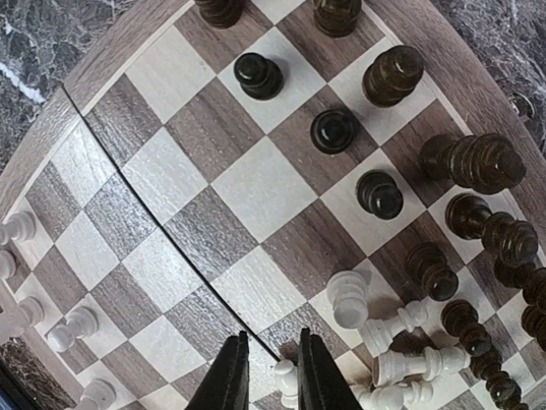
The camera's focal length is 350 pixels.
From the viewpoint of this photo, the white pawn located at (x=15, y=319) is 5.5 inches away.
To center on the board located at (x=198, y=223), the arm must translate left.
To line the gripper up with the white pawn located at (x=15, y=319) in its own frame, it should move 5.4 inches left and 1.7 inches down.
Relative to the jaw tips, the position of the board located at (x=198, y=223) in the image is higher.
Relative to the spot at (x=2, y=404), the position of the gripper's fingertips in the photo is higher.
